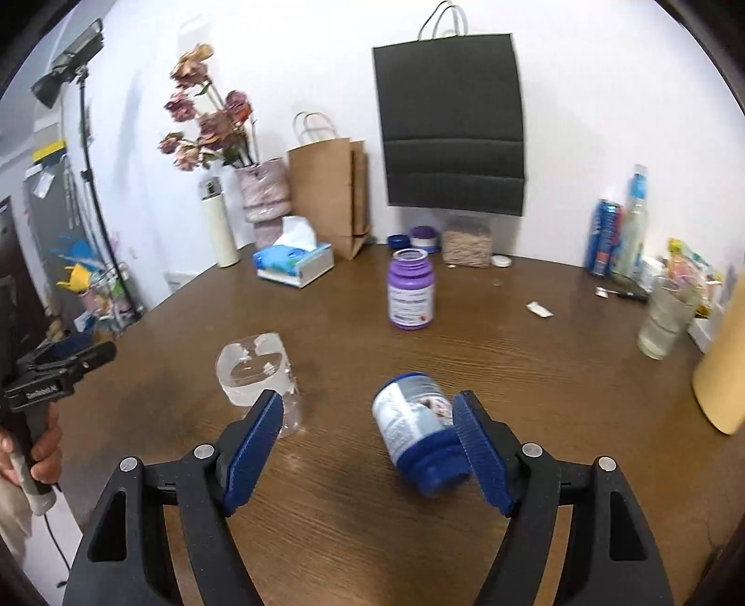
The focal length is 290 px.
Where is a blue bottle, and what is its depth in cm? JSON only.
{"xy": [419, 429], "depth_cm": 19.5}
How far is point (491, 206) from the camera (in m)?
0.418
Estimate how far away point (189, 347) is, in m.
0.408
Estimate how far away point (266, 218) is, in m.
0.643
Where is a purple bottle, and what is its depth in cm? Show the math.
Pixel: (410, 296)
Edge pixels: (387, 288), (435, 288)
Span in pixels = 435 − 387 = 48 px
Real span ≈ 6.2 cm
Depth = focal length × real span / span in pixels = 290 × 6.2 / 48 = 37.5 cm
